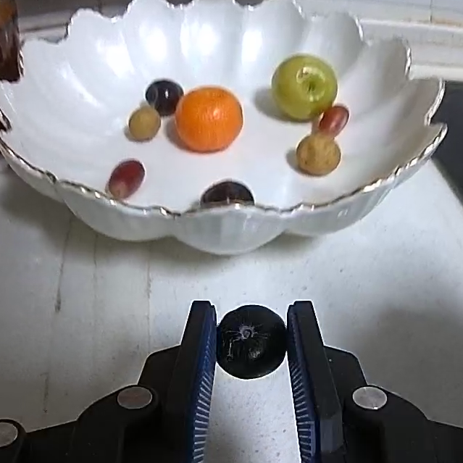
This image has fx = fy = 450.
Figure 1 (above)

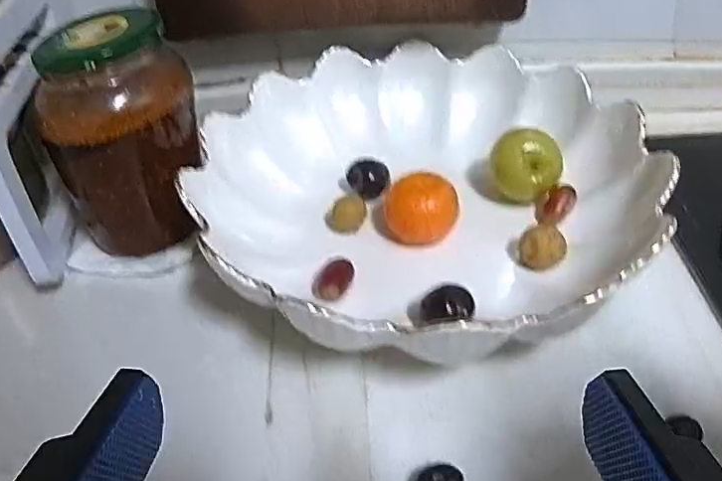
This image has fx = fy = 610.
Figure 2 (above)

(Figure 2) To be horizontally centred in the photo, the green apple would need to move left.
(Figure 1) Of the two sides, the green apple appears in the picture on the right.
